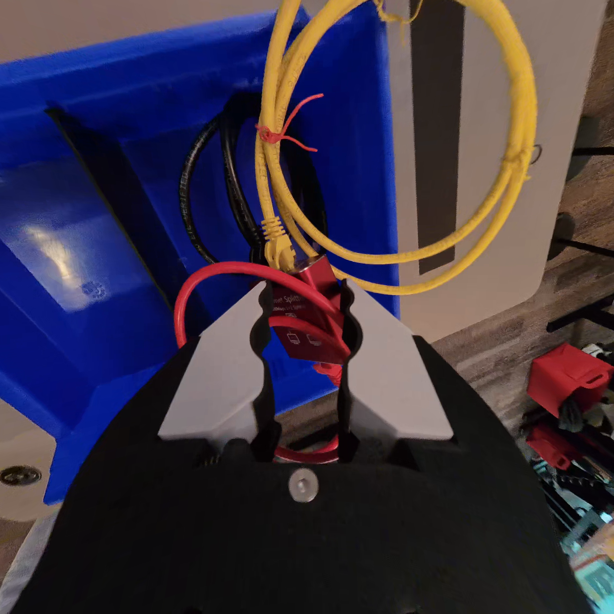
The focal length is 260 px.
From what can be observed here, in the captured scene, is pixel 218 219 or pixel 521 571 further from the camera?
pixel 218 219

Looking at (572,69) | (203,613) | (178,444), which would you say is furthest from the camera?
(572,69)

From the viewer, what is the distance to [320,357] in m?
0.151

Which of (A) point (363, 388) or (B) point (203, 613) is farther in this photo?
(A) point (363, 388)

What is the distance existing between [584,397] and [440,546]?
253.2cm

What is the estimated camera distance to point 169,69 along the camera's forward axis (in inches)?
4.43

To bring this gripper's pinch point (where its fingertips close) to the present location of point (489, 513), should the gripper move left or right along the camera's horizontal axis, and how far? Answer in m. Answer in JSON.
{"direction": "right", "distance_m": 0.034}

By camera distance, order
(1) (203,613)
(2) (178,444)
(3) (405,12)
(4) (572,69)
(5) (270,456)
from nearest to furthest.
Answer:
(1) (203,613) < (2) (178,444) < (5) (270,456) < (3) (405,12) < (4) (572,69)

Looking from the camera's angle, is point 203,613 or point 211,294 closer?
point 203,613

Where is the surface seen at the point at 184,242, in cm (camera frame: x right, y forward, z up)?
(-10.4, 21.8, 5.5)

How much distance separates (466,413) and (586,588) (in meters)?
5.399

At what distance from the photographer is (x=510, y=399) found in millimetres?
2013

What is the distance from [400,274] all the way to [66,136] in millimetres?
286

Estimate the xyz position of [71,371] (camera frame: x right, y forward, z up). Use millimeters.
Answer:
(-214, 234, -59)

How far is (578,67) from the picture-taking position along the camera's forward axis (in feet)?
0.798

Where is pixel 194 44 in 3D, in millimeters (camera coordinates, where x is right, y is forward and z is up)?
(-44, 101, 103)

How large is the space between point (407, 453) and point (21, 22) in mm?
282

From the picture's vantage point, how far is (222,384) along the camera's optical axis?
0.074m

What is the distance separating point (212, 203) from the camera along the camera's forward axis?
21.3cm

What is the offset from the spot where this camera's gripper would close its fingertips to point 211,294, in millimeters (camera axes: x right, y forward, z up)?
(-92, 95, -3)

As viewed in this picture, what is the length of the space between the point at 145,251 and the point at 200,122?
0.106m

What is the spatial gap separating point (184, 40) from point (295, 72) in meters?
0.044

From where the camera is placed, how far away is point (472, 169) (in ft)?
0.860

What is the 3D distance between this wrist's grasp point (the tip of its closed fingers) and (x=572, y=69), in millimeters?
337

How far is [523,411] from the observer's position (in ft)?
7.137

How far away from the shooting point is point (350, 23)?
0.112 metres

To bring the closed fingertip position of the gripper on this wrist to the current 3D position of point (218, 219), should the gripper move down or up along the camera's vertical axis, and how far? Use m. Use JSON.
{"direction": "up", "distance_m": 0.059}
